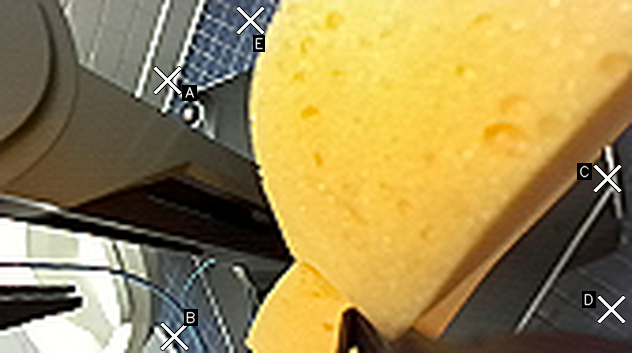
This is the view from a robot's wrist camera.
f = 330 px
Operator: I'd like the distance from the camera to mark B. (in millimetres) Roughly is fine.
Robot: 1140
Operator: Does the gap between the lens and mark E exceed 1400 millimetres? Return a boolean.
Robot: False
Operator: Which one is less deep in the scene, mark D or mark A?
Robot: mark D
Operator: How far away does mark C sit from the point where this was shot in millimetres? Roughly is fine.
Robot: 328
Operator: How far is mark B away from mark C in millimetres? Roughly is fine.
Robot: 1242
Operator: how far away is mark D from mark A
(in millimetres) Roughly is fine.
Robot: 1244
